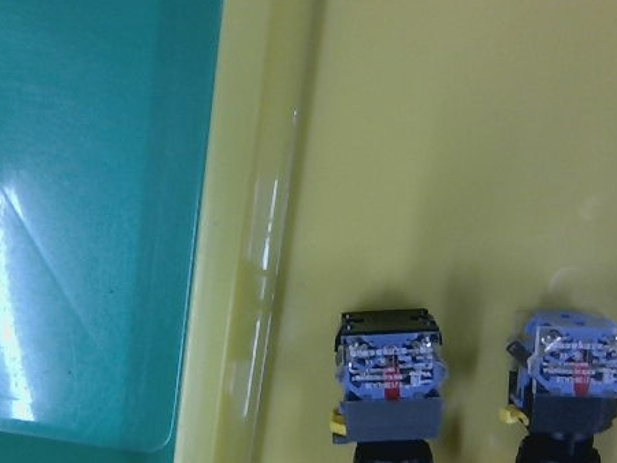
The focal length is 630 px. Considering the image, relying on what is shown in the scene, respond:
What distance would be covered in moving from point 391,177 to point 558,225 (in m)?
0.063

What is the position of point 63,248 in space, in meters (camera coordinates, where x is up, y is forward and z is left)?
(-0.006, 0.236, 0.090)

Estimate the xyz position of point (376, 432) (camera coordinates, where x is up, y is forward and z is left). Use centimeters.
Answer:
(-6.7, 20.9, -2.3)

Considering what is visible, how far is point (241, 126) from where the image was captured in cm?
19.8

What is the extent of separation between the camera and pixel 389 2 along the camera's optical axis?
21.6 centimetres

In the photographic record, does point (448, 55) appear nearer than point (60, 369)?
Yes

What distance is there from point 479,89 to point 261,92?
0.077 m

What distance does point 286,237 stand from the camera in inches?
9.05

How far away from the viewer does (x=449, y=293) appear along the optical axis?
9.11 inches

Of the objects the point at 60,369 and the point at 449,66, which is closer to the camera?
the point at 449,66

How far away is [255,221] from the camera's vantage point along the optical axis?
21.1 cm

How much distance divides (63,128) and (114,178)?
2.4cm

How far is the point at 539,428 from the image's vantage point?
0.205m

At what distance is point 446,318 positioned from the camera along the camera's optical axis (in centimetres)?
23.3

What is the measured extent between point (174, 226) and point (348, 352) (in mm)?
79

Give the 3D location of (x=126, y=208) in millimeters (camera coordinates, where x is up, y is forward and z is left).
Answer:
(8, 233, 66)

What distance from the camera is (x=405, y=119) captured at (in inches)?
8.74

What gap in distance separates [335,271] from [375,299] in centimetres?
1.8

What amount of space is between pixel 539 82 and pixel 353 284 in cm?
9.5

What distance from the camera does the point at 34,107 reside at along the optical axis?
22.8 centimetres

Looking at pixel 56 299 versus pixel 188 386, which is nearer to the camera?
pixel 188 386
